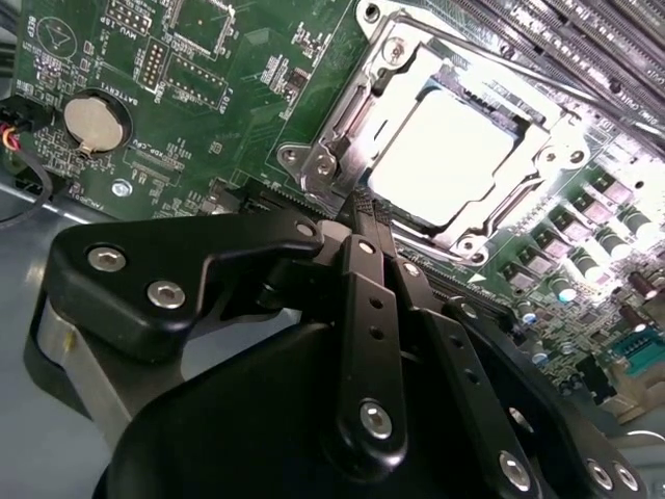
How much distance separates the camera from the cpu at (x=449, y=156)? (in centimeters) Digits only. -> 14.8
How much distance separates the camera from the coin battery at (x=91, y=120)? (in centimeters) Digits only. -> 14.3
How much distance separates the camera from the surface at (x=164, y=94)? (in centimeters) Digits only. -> 14.4
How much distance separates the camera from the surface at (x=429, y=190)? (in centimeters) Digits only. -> 15.6
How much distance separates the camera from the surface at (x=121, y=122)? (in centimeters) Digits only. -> 14.4
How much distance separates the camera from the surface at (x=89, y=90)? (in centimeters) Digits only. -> 14.2
